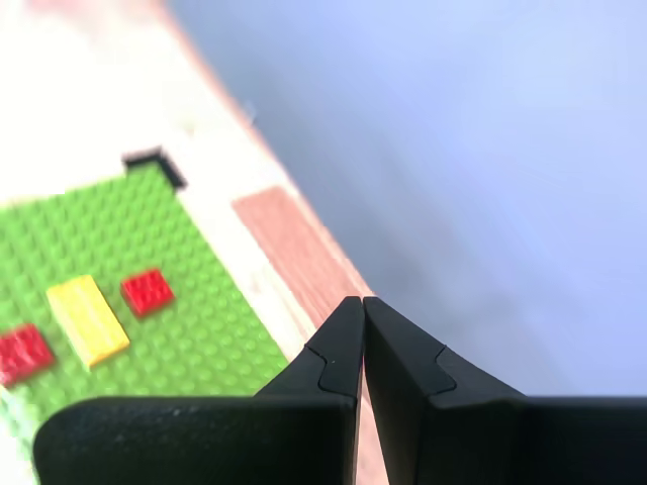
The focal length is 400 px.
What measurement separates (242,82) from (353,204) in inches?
21.88

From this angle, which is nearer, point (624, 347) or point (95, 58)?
point (95, 58)

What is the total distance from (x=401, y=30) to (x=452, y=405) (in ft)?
3.189

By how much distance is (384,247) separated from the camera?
3.820 ft

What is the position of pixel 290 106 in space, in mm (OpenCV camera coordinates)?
(-119, -410, 1202)

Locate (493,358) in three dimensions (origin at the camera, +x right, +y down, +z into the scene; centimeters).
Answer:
(43.3, 30.7, 105.2)

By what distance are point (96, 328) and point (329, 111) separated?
921 millimetres

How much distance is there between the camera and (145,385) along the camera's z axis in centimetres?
33.0

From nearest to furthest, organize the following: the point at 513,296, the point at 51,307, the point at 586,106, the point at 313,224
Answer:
the point at 51,307 → the point at 313,224 → the point at 586,106 → the point at 513,296

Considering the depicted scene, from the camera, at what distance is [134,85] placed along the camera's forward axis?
469mm

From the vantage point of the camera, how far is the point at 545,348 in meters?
0.939

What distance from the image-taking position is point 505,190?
0.860m

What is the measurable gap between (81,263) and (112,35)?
0.310 meters

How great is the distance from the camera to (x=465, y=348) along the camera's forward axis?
1.105m

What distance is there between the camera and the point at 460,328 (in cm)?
109.2

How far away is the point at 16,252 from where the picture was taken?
1.093 ft

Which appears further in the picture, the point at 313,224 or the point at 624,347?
the point at 624,347

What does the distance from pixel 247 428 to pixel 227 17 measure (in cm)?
142.5

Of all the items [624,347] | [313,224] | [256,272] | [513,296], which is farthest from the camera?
[513,296]

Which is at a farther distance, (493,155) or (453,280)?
(453,280)

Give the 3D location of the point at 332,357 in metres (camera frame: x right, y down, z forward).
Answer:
(0.000, 0.020, 0.070)

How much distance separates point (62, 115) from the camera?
0.409 metres

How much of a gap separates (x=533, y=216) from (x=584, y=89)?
26.1cm
